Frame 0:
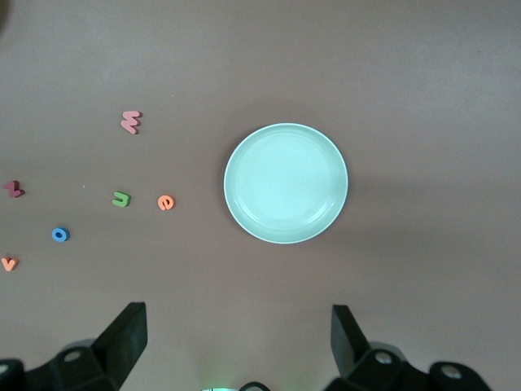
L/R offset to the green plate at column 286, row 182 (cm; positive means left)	-5.3
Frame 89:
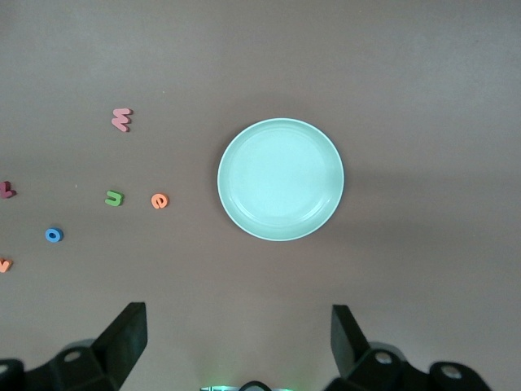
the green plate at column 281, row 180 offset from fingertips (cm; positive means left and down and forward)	(-4.5, -4.5, 36.0)
